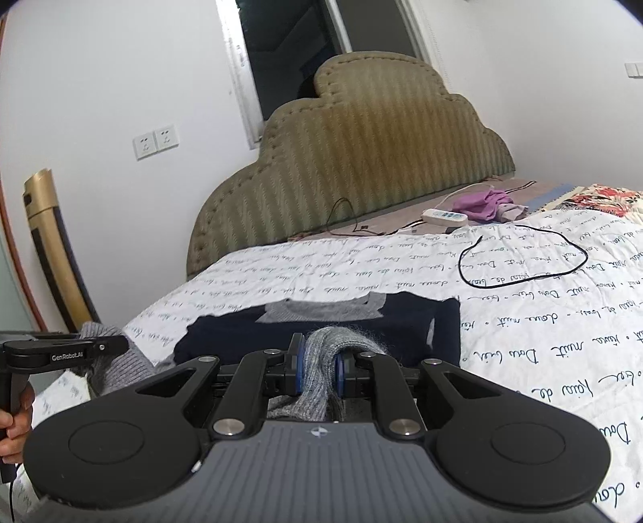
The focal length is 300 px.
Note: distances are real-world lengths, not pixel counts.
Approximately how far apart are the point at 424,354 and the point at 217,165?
1.06 metres

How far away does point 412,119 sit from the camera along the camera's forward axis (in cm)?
134.2

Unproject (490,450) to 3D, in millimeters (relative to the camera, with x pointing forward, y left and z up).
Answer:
(44, -34, -36)

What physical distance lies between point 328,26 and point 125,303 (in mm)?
1643

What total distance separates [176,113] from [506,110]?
2.15m

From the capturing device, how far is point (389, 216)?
1308mm

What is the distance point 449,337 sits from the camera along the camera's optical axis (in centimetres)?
33.3

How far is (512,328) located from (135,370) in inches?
18.14

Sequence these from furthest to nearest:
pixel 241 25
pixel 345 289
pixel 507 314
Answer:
pixel 241 25 → pixel 345 289 → pixel 507 314

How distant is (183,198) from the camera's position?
1061 mm

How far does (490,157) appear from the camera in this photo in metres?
1.65

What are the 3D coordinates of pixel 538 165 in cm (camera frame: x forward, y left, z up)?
(161.9, -157.7, 74.3)

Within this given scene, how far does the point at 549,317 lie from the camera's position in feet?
1.04

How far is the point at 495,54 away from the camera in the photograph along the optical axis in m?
1.49

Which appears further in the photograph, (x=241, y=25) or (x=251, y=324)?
(x=241, y=25)

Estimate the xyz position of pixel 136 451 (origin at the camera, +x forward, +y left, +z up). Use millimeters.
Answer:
(42, 35, -35)

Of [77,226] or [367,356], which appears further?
[77,226]

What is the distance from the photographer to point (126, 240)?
0.99 metres

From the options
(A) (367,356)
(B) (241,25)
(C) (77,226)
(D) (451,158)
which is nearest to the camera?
(A) (367,356)

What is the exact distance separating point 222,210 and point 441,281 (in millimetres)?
868

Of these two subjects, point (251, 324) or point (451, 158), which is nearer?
point (251, 324)

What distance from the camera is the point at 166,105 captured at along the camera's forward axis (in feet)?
3.10

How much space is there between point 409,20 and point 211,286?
185.3 cm
